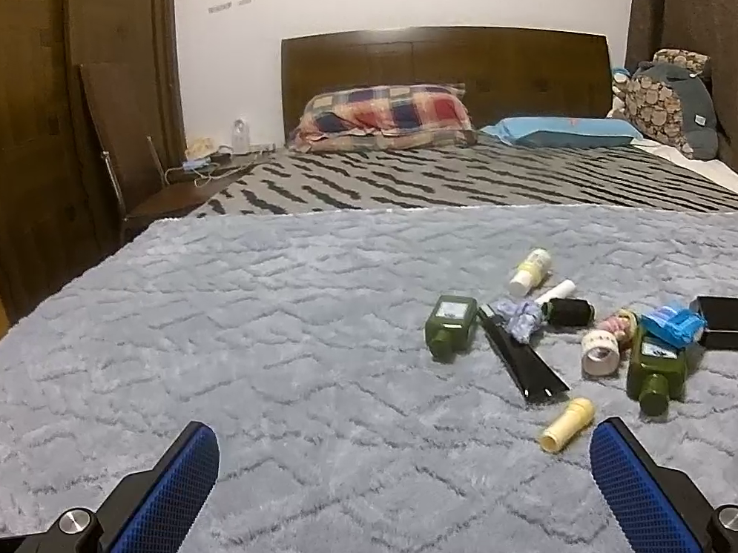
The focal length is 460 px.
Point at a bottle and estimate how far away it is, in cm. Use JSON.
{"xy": [450, 325], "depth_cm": 41.4}
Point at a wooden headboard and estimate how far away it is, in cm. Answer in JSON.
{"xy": [512, 70], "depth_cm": 178.6}
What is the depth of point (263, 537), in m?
0.235
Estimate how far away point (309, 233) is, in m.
0.729
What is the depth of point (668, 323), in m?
0.338
